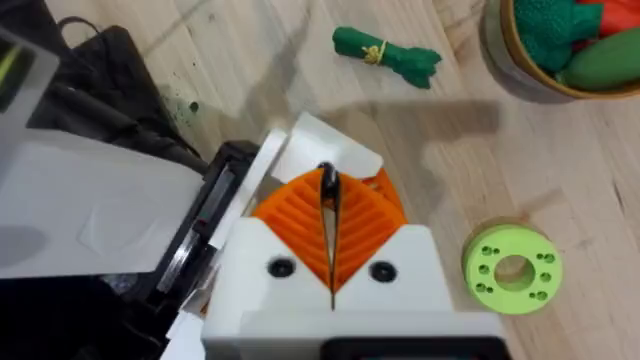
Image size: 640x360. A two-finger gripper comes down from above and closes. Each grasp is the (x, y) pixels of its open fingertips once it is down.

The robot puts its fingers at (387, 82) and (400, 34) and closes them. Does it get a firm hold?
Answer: Yes

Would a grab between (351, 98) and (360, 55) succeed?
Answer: No

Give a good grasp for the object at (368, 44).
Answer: [[376, 79], [392, 32]]

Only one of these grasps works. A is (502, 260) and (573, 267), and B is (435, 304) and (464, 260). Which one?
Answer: A

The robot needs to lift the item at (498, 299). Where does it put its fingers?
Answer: [[464, 297], [510, 262]]

